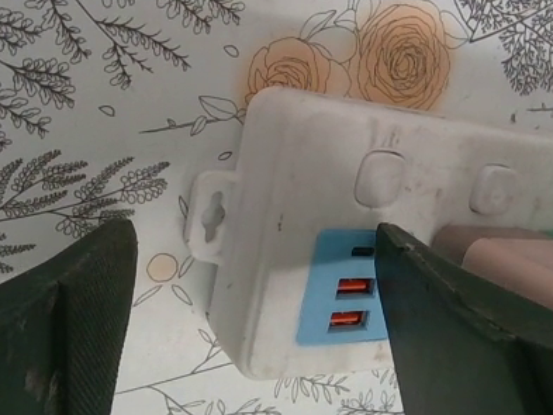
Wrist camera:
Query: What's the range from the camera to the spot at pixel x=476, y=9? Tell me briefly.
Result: 7.2 inches or so.
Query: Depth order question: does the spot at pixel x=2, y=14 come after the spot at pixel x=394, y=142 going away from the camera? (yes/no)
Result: No.
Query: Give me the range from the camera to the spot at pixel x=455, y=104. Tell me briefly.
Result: Close to 7.6 inches.
